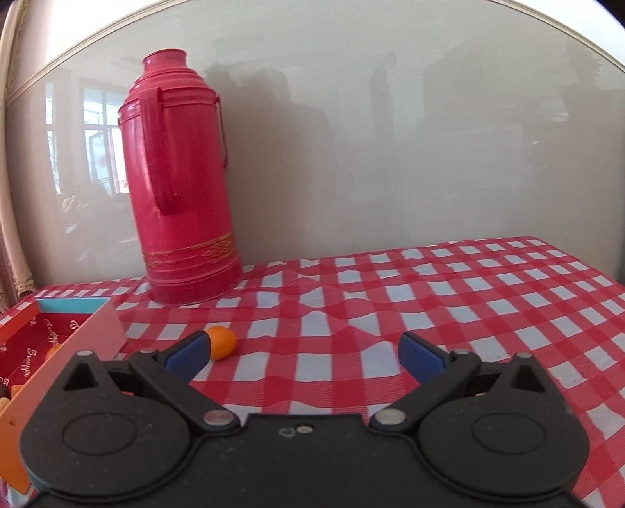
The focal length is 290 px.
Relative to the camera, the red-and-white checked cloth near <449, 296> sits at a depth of 32 centimeters.
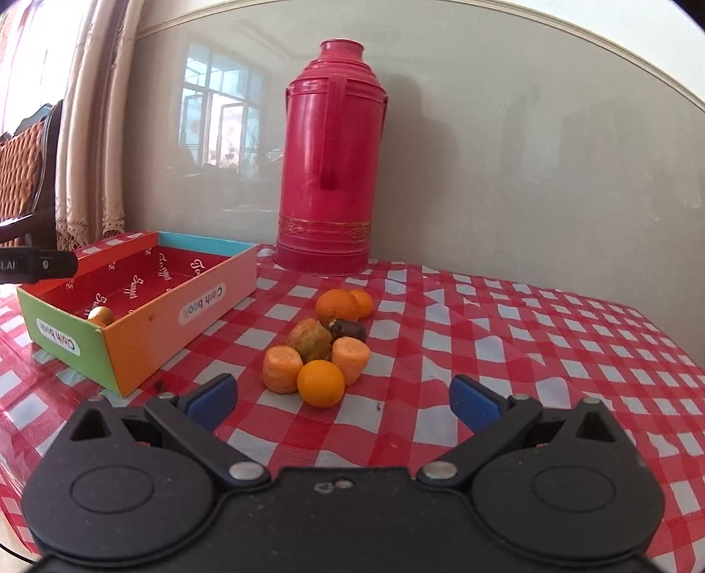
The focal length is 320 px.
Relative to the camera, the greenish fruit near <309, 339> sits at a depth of 25 centimeters.
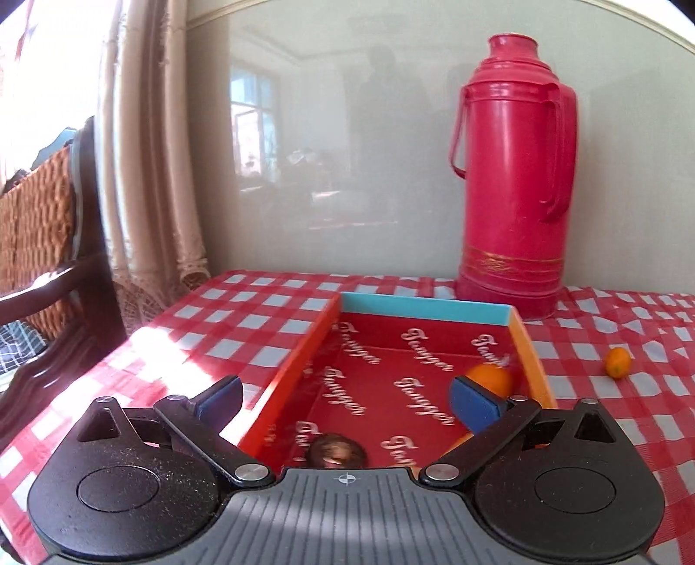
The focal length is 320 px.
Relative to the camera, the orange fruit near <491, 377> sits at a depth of 23 centimeters.
